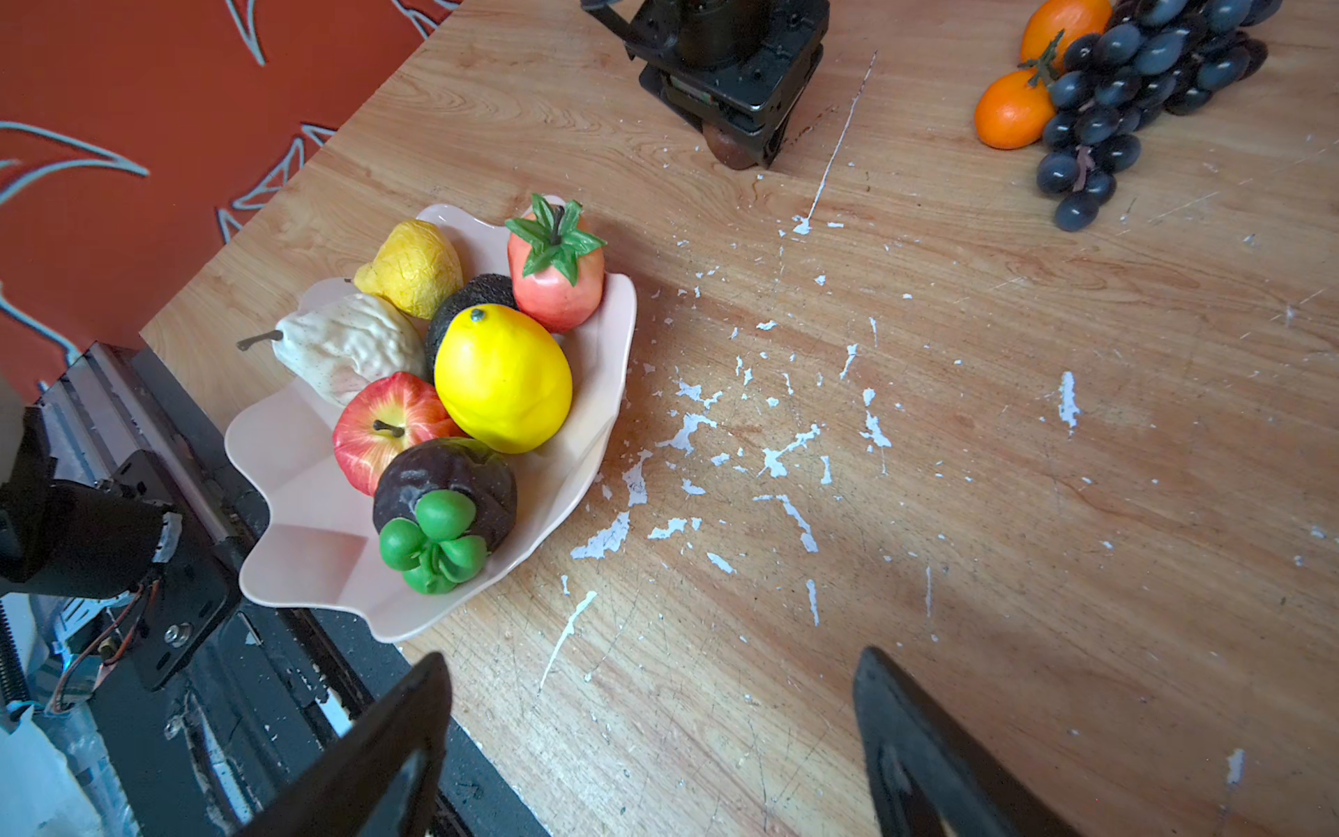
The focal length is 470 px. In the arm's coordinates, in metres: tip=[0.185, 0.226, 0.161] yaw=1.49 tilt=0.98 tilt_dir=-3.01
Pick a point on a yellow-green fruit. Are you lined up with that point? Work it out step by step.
Yellow-green fruit: pixel (411, 274)
Spot straight below the gripper: (746, 668)
Error right in the image ~ -0.167 m
Error up in the image ~ 0.197 m
Image right, in the arm's axes = (cos(yaw), sin(yaw)) = (cos(1.49), sin(1.49)) = (0.081, 0.997)
Image up, in the arm's axes = (-sin(yaw), cos(yaw)) = (-0.997, 0.081)
Move = error right * image right + error up * image up = -0.167 * (0.081, 0.997) + 0.197 * (-0.997, 0.081) = (-0.210, -0.151) m
Target = tip + move = (0.185, 0.226) + (-0.210, -0.151) = (-0.025, 0.075) m
Length of the move = sqrt((-0.210)**2 + (-0.151)**2) = 0.259 m
Lined up (within 0.02 m)? 0.259 >= 0.02, so no
